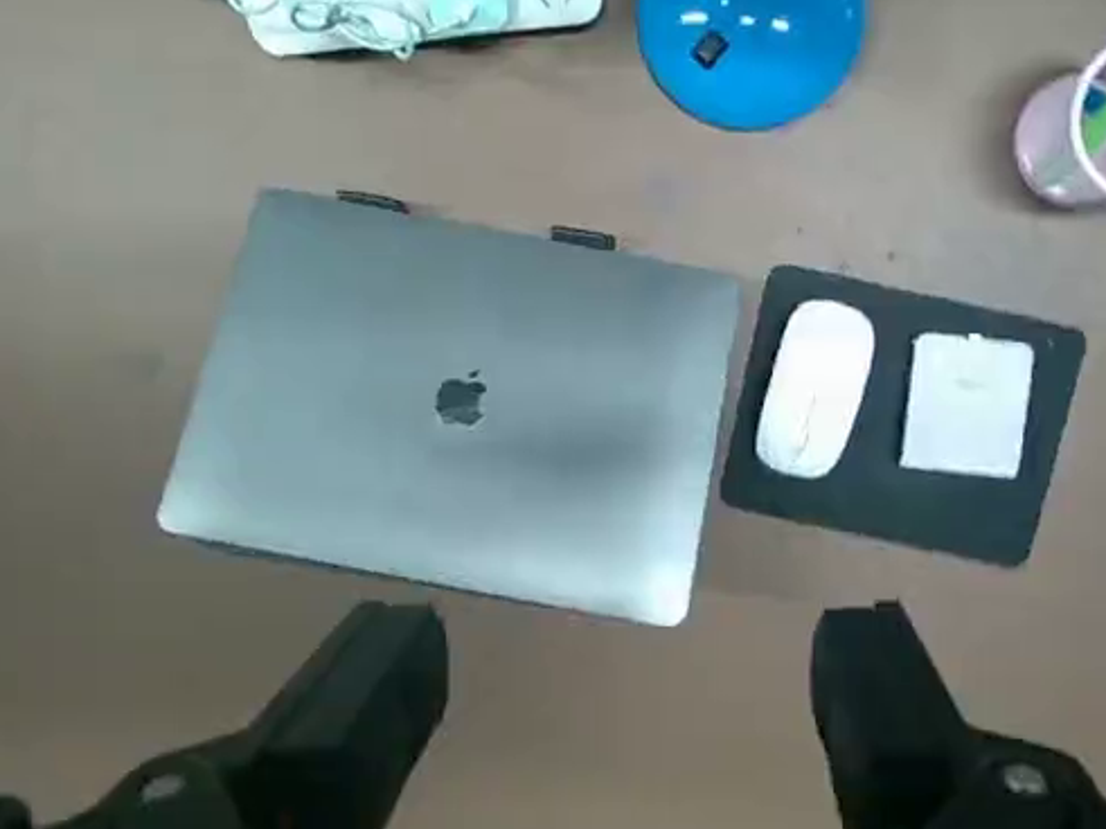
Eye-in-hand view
- Taking error as where the robot ended minus where it should be, in image x increasing rightward: if it should be at the white mouse but ended at the silver laptop, is the error positive or negative?
- negative
- Taking error as where the robot ended minus where it should be, in image x increasing rightward: if it should be at the silver laptop but ended at the white mouse, is the error positive or negative?
- positive
- If a list named the silver laptop as the bulky one and the white mouse as the compact one, would the list contain an error?
- no
